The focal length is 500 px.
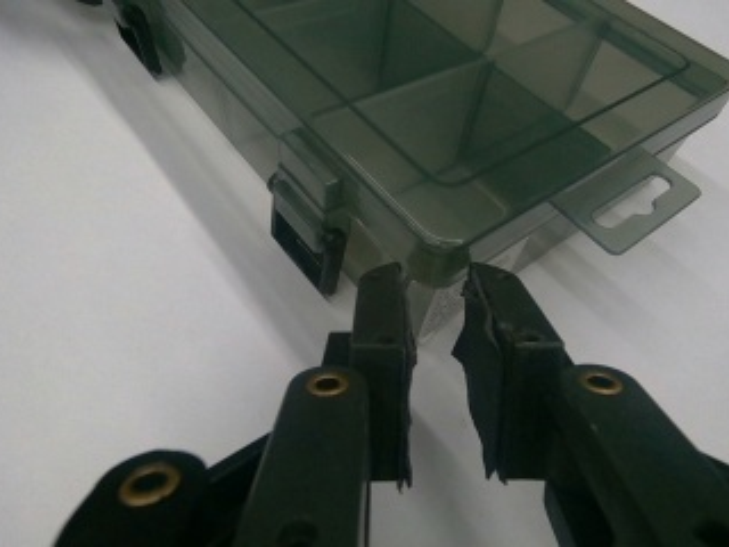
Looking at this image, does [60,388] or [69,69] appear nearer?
[60,388]

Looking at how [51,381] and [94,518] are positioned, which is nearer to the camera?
[94,518]

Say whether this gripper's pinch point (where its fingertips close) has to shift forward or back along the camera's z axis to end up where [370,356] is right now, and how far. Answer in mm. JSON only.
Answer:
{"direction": "back", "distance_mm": 40}

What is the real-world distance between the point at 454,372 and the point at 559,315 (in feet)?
0.138

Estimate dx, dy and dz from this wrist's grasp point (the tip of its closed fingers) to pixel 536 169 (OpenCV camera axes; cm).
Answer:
(2.5, -3.3, 0.2)

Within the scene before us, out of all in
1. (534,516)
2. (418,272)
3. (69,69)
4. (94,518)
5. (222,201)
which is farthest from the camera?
(69,69)

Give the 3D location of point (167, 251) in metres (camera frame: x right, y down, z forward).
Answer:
(-0.057, -0.006, 0.146)

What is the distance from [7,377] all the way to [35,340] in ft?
0.033

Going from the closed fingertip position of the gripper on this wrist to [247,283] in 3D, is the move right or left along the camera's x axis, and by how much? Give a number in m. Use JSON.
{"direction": "left", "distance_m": 0.048}

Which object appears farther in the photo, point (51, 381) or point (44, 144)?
point (44, 144)

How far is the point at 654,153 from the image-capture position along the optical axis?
13.9 cm

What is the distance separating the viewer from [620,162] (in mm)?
125

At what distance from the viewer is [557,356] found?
7.1cm

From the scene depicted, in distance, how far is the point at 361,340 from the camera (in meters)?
0.073

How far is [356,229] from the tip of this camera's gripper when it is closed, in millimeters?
27

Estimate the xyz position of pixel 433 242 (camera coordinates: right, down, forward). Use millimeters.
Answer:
(12, -5, 86)

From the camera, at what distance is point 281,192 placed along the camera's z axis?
0.118 meters

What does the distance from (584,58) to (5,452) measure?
19.4cm

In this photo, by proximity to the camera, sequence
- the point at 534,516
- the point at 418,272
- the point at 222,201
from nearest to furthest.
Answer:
the point at 418,272
the point at 534,516
the point at 222,201

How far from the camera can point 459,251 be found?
0.287ft

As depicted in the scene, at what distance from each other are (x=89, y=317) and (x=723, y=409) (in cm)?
17.3

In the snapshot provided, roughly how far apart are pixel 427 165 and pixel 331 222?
2.9cm

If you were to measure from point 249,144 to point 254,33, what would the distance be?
41 millimetres

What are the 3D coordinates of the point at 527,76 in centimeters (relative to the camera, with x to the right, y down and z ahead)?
(4.9, -5.9, 14.4)

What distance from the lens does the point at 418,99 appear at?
121 millimetres

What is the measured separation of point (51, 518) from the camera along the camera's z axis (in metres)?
0.105

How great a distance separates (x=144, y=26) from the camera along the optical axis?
0.177 meters
